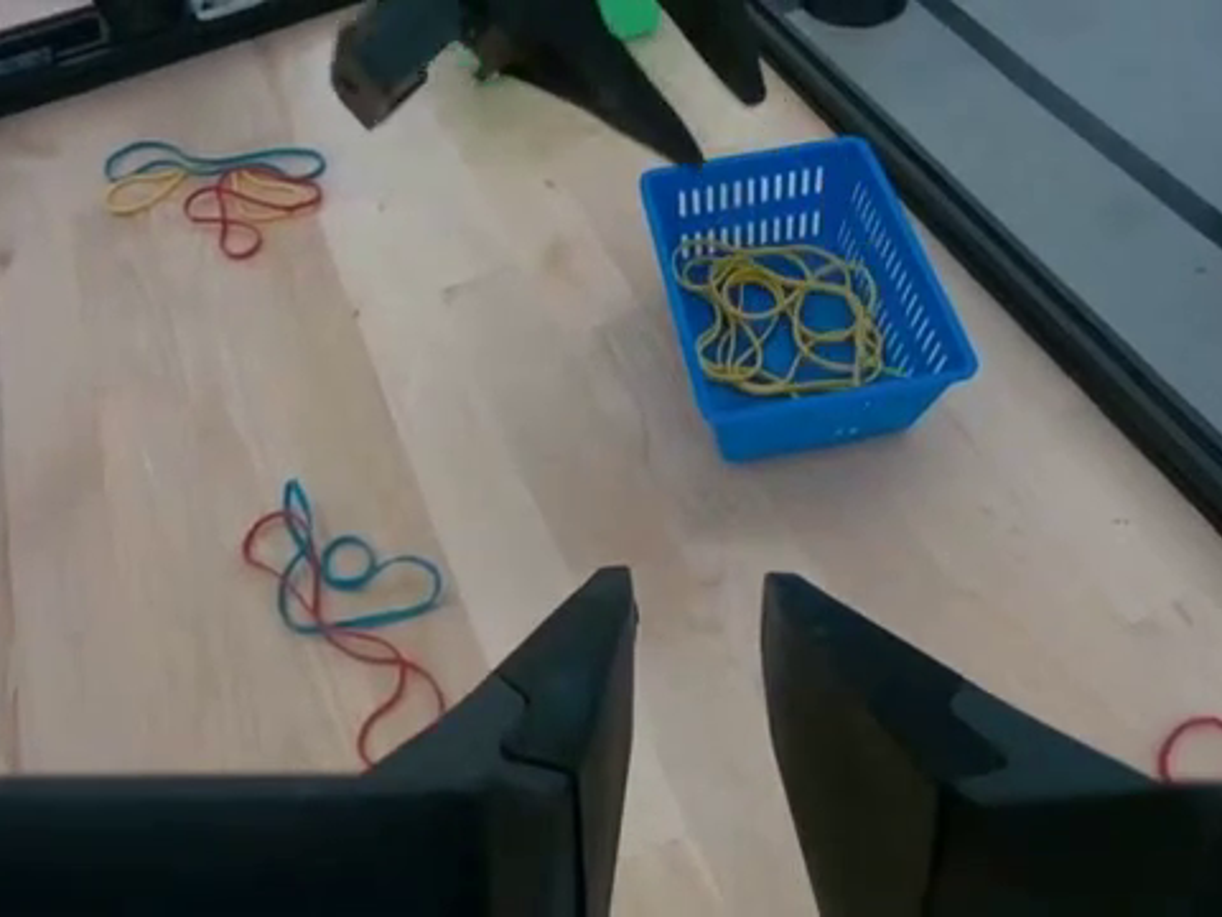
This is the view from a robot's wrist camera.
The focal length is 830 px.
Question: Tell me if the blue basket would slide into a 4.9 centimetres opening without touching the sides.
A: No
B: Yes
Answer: A: No

